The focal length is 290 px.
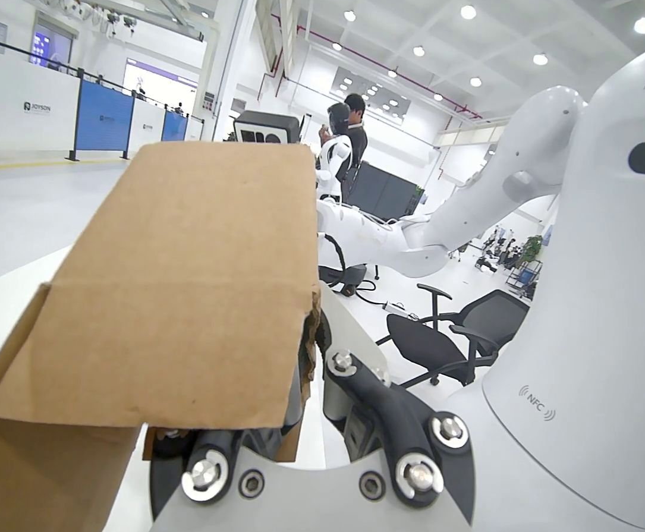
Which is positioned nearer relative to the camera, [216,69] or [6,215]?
[6,215]

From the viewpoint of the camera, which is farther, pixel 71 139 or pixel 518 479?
pixel 71 139

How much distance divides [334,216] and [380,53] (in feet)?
25.52

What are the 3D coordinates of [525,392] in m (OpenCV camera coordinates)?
(0.200, 0.124, 0.272)

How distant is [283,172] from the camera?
0.12m

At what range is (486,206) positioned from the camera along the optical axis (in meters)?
0.46

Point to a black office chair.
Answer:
(450, 334)

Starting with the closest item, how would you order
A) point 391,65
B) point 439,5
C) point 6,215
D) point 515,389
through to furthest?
point 515,389 < point 6,215 < point 439,5 < point 391,65

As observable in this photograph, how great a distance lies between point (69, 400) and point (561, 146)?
0.51 m

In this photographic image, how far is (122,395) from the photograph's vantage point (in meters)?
0.06

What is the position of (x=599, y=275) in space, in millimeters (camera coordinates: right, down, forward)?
(243, 7, 245)

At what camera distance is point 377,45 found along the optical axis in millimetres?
6416

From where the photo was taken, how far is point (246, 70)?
6.66 metres

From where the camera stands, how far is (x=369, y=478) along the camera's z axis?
58mm

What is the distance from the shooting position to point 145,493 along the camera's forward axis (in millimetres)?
257

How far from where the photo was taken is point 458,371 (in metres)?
1.38

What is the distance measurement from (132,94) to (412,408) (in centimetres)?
606.3

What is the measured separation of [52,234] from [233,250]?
270.9cm
